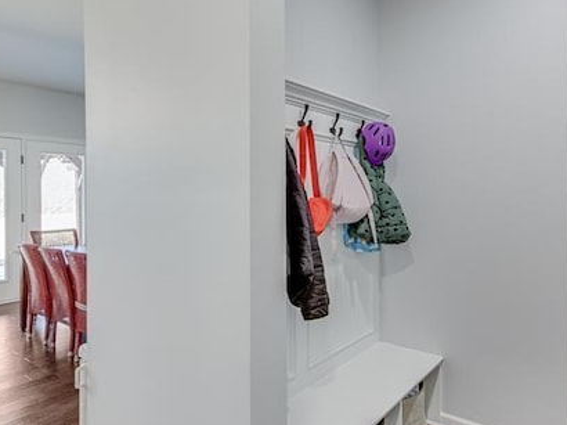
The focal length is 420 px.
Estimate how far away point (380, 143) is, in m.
2.32
